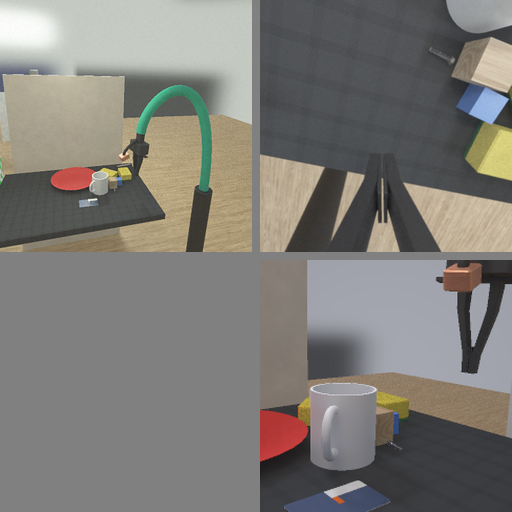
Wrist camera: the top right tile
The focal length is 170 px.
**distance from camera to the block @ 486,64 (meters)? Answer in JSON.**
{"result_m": 0.161}

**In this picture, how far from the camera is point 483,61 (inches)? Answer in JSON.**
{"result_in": 6.3}

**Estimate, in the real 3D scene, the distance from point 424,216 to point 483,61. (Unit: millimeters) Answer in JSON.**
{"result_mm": 1439}

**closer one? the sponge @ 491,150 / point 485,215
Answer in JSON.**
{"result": "sponge @ 491,150"}

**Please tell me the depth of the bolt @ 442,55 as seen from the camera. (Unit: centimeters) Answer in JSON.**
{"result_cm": 19.4}

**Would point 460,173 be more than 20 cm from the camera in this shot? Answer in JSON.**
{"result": true}

